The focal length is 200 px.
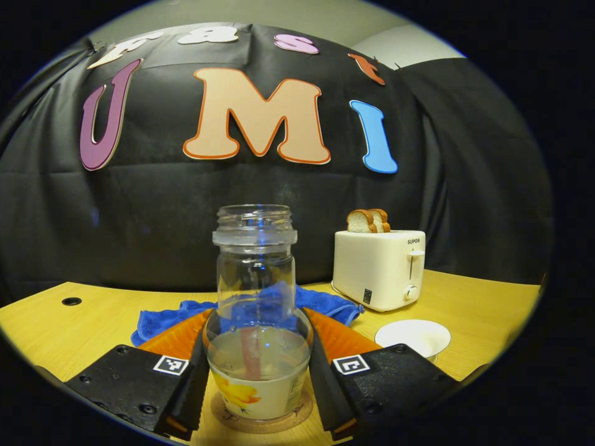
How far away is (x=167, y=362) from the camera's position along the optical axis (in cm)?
5.2

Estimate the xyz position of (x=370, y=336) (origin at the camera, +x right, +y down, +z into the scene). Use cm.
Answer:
(10.7, 16.8, 21.4)

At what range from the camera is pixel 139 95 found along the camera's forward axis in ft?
0.887

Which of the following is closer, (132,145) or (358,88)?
(132,145)

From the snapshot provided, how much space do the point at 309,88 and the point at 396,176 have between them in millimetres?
373

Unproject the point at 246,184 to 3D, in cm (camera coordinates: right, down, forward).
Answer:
(-10.3, -9.0, 39.0)

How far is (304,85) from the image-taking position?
41.3 centimetres

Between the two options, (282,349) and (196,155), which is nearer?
(282,349)

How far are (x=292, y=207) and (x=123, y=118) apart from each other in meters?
0.488

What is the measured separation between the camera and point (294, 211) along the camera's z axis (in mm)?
431

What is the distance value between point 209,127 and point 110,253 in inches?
15.98

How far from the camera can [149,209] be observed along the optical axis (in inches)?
12.76

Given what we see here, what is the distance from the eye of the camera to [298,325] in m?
0.096

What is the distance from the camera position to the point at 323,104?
1.448 ft

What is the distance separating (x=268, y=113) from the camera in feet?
1.261

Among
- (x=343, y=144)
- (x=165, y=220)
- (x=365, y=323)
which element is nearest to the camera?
(x=365, y=323)

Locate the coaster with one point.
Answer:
(258, 425)

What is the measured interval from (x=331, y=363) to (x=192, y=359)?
6.8cm
